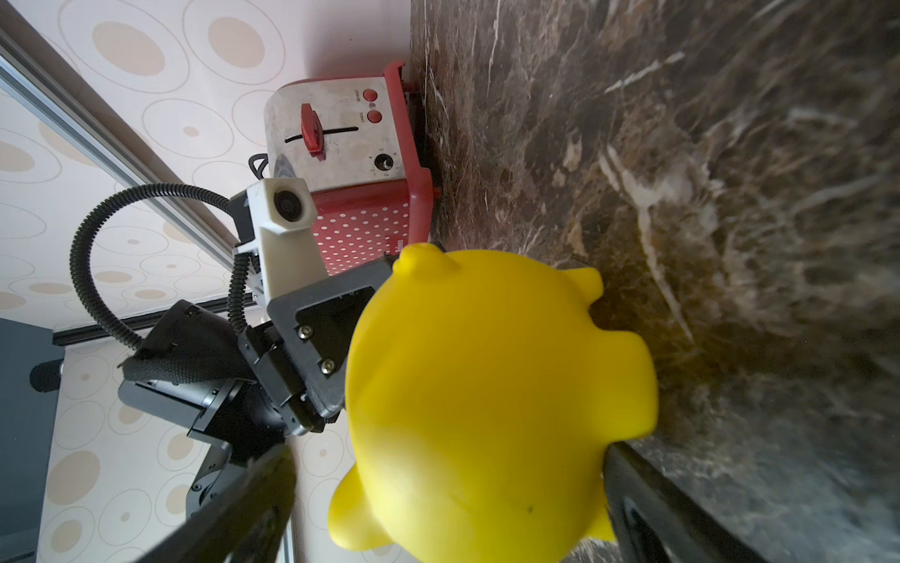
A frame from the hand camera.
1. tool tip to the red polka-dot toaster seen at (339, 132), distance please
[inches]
13.8
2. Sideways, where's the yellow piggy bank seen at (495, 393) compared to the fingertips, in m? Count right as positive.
0.012
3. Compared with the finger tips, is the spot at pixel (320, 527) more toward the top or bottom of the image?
bottom
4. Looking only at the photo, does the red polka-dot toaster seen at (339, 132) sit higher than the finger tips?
yes
